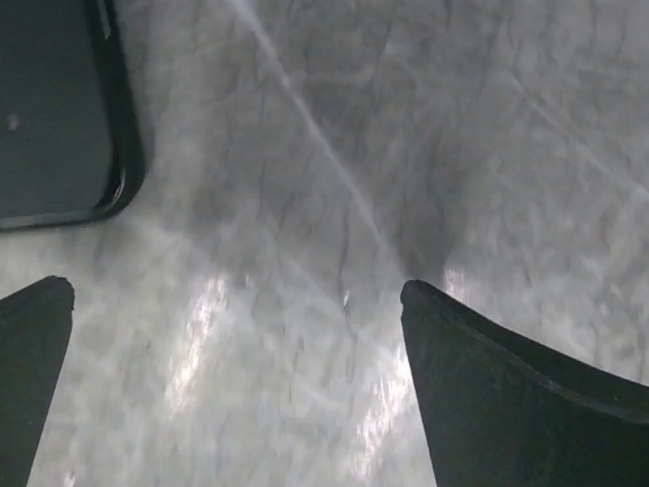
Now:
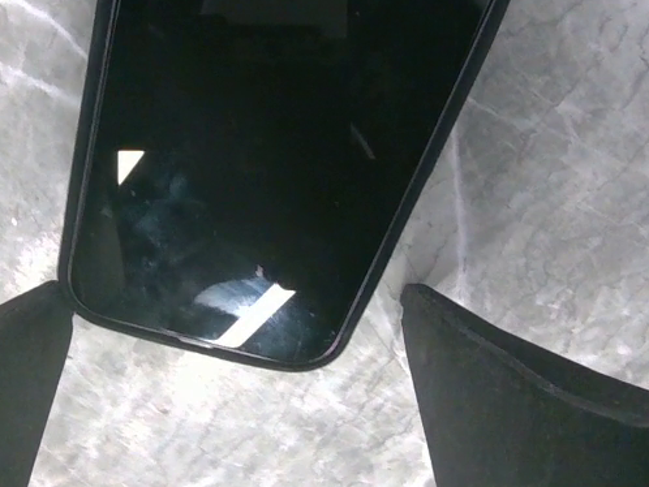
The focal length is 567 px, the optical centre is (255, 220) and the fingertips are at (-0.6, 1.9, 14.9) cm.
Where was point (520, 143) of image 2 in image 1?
[368, 96]
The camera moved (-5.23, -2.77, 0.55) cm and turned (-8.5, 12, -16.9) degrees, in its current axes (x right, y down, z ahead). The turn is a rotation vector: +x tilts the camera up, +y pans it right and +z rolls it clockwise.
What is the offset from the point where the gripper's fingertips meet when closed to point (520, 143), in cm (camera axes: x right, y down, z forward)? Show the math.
In image 1: (368, 96)
Lens distortion: small
With the camera's turn undone = (368, 96) rotated by (8.5, -12, 16.9) degrees = (295, 32)
Shift in x = 295 - 520 = -225 px
Pixels from centre = 295 - 255 = 40 px
Depth = (focal length × move right - pixels from centre × move ahead) / shift = (567 × (-5.23) - 40 × 0.55) / (-225) = (-2965.41 - 22) / (-225) = -2987.41 / (-225) = 13.3 cm
Right of the camera = (x - centre x) × depth / focal length = (520 - 255) × 13.3 / 567 = 6.2 cm
Down from the camera = (y - centre y) × depth / focal length = (143 - 220) × 13.3 / 567 = -1.8 cm
From the fingertips = (right, down, depth) - fingertips = (6.2, -1.8, 13.3) - (-0.6, 1.9, 14.9) = (6.8, -3.7, -1.6) cm
Is that point where the fingertips would close? no
